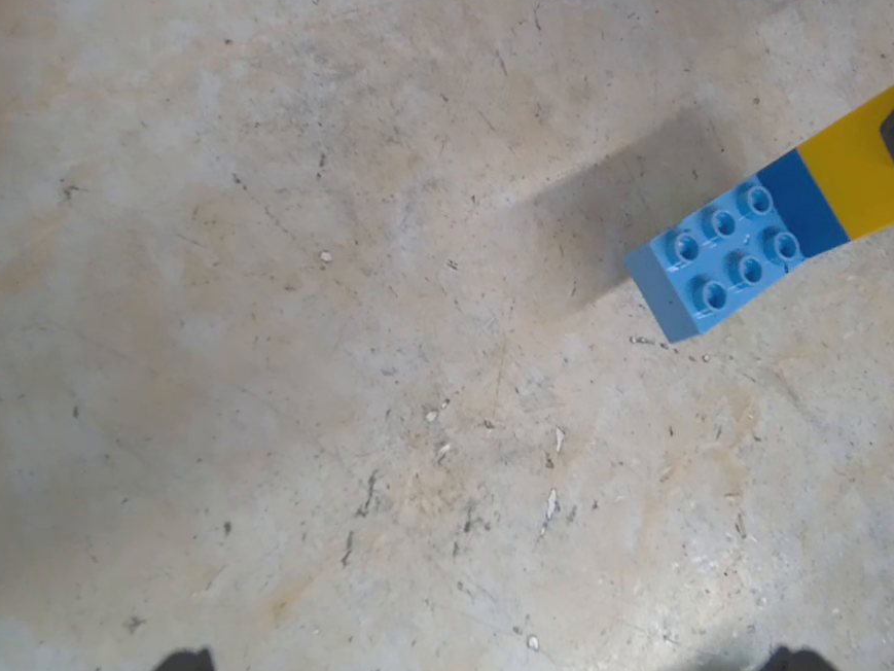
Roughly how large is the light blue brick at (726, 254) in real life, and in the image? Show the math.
Real size ≈ 5.1 cm
Edge pixels: (648, 304), (782, 220)
Size in pixels = sqrt((782 - 648)^2 + (304 - 220)^2) = 158 px
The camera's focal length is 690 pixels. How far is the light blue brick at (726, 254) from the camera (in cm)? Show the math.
Depth = focal length * real size / size in pixels = 690 * 5.1 / 158 = 22.3 cm
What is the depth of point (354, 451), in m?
0.227
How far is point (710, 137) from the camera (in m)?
0.293
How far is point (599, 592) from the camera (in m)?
0.239
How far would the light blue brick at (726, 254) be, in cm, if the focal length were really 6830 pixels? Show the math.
Depth = focal length * real size / size in pixels = 6830 * 5.1 / 158 = 220.5 cm
